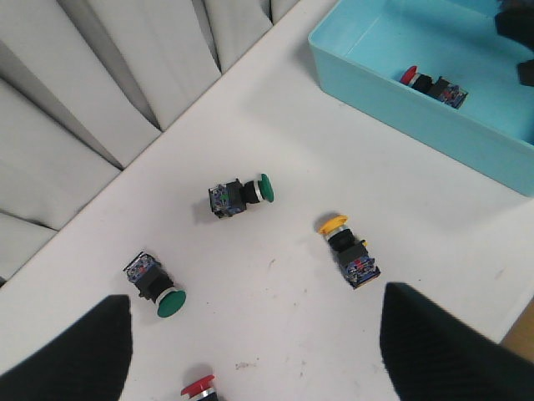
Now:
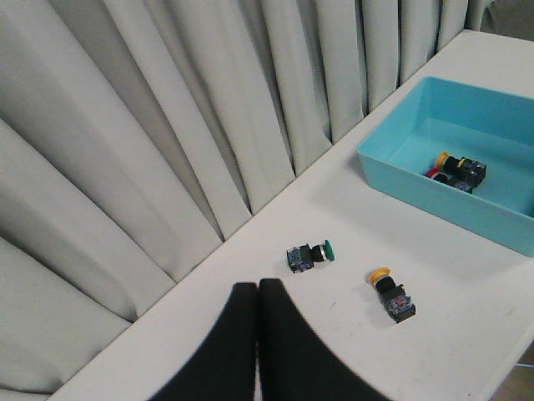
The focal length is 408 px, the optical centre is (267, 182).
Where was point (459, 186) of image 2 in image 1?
[444, 98]
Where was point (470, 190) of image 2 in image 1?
[458, 105]
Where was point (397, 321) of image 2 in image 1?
[355, 287]
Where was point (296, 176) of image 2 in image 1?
[222, 73]
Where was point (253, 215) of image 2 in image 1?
[162, 132]
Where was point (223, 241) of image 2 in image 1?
[120, 169]
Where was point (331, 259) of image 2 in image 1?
[269, 199]
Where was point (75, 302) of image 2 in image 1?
out of view
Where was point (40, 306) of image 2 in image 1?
out of view
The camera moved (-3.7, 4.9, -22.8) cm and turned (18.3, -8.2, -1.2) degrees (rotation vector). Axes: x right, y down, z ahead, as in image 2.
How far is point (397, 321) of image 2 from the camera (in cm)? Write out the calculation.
In image 1: (355, 287)
Lens distortion: small
Corrected for the turn = (355, 287) rotated by (-18.3, 8.2, 1.2) degrees = (434, 457)
Parallax in y = 457 − 321 = 136 px
Pixels from centre = 457 − 182 = 275 px
Depth = (focal length × move down − pixels from centre × move ahead) ÷ parallax = (408 × 4.9 − 275 × (-22.8)) ÷ 136 = (1999.2 − (-6270)) ÷ 136 = 8269.2 ÷ 136 = 60.8 cm
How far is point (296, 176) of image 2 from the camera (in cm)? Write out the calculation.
In image 1: (222, 73)
Lens distortion: small
Corrected for the turn = (222, 73) rotated by (-18.3, 8.2, 1.2) degrees = (282, 206)
Parallax in y = 206 − 176 = 30 px
Pixels from centre = 206 − 182 = 24 px
Depth = (focal length × move down − pixels from centre × move ahead) ÷ parallax = (408 × 4.9 − 24 × (-22.8)) ÷ 30 = (1999.2 − (-547.2)) ÷ 30 = 2546.4 ÷ 30 = 84.9 cm
